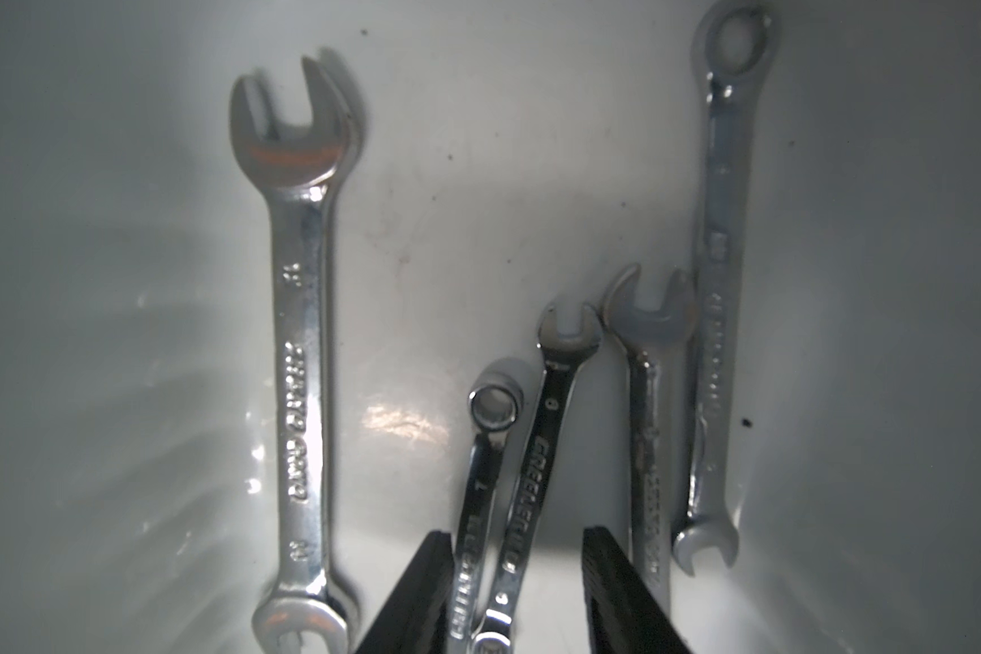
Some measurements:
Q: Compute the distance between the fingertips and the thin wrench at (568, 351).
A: roughly 5 cm
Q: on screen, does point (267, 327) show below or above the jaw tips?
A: above
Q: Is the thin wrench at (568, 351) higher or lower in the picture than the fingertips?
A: higher
